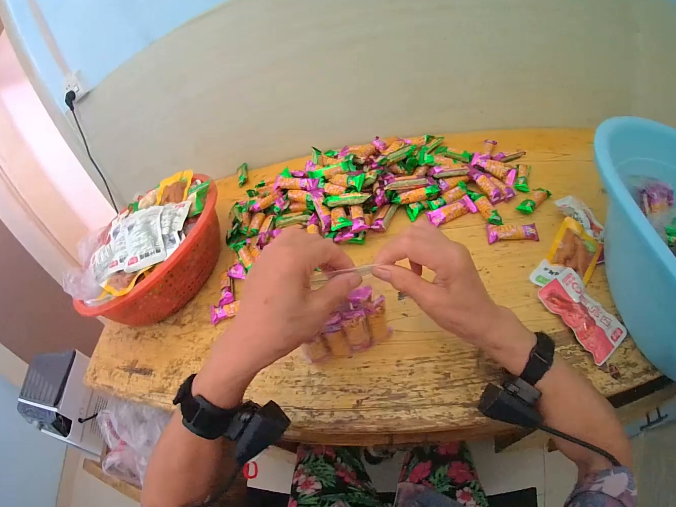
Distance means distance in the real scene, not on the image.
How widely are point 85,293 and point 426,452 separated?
69.4 centimetres

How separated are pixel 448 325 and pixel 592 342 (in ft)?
0.720

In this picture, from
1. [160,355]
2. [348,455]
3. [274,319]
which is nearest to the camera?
[274,319]

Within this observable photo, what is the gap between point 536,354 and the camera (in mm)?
243

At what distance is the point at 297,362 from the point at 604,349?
1.322 feet

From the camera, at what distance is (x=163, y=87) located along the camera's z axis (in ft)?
2.132

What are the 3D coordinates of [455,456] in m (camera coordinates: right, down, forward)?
(0.223, 0.366, 0.455)

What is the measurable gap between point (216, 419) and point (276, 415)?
0.172ft

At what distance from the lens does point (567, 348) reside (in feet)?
0.975

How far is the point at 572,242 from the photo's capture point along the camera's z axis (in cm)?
37.8

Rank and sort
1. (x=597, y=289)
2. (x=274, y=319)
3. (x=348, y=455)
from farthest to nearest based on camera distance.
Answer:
(x=348, y=455), (x=597, y=289), (x=274, y=319)

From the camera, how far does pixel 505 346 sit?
0.261m

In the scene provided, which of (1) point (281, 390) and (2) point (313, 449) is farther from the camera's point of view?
(2) point (313, 449)

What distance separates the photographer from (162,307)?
0.455 meters

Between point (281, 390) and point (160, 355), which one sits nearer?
point (281, 390)

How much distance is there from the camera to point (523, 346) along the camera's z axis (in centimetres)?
25.8

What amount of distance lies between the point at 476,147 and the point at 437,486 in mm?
716

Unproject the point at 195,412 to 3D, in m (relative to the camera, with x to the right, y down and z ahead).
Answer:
(-0.114, 0.128, 0.210)

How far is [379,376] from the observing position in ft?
1.146

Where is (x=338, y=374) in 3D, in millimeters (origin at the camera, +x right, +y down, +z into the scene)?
(2, 147, 362)

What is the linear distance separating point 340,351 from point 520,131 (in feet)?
2.327

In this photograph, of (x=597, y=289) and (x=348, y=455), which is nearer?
(x=597, y=289)

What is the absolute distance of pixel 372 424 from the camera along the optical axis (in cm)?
30.6
